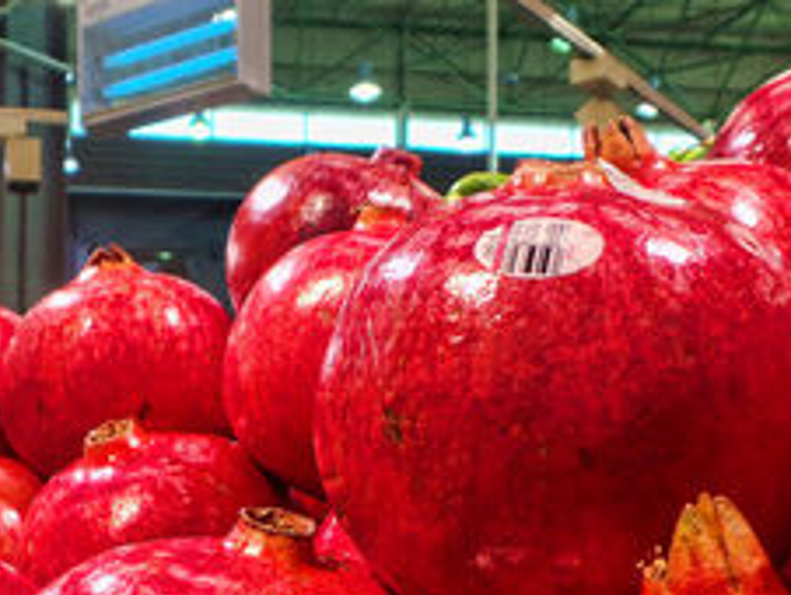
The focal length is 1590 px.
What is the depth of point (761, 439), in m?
0.318
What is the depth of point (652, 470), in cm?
31.4
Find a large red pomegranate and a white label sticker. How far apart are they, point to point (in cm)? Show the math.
Large red pomegranate: at (565, 400), depth ≈ 31.3 cm
White label sticker: at (540, 246), depth ≈ 32.5 cm
Gap across the image ≈ 3.2 cm
Depth gap = 32.5 - 31.3 = 1.2 cm
Total distance = √(gap across the image² + depth gap²) = √(3.2² + 1.2²) = 3.4 cm
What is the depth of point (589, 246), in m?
0.323
